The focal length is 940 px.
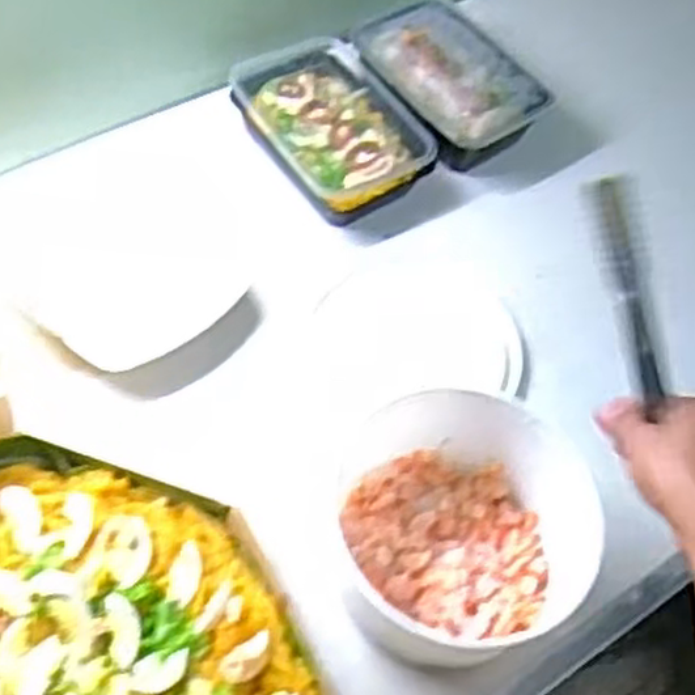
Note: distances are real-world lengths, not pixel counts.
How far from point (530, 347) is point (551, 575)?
0.625 feet

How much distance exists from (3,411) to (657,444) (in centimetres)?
42.2

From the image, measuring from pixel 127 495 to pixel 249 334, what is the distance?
0.567ft

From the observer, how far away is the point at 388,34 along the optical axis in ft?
2.836

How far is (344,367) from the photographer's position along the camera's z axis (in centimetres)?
73.6

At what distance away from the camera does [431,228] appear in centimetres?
81.0

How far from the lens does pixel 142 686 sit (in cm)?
54.3

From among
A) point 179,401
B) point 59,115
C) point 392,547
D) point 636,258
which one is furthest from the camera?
point 59,115

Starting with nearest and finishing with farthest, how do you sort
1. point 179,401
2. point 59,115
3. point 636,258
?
point 636,258 → point 179,401 → point 59,115

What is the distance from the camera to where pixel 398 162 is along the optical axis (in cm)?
80.0

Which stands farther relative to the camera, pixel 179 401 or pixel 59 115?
pixel 59 115

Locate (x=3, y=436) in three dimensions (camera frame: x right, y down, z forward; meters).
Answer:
(-0.232, 0.060, 0.626)

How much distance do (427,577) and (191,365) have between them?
0.759ft

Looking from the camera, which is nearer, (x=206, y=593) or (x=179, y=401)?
(x=206, y=593)

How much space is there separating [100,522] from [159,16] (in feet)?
1.393

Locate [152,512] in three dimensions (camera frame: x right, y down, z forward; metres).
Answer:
(-0.126, 0.106, 0.607)

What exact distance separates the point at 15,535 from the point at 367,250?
36.9 cm

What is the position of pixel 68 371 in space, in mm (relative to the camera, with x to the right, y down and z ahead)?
(-201, 17, 672)

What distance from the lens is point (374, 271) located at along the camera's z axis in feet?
2.579

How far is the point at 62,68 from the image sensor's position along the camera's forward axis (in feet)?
2.425

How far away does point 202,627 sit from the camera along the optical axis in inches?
22.20

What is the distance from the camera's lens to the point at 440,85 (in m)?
0.844
